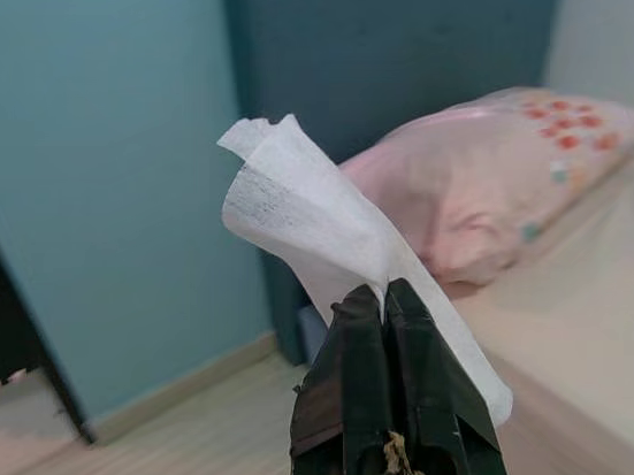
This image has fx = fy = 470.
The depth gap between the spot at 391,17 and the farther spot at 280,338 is twenty-five centimetres.
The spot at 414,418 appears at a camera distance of six centimetres.
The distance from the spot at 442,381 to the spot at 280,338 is one hundred seven centimetres.
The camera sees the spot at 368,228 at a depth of eleven centimetres.
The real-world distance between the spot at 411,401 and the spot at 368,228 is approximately five centimetres.
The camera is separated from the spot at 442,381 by seven centimetres.
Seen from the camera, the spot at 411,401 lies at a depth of seven centimetres.
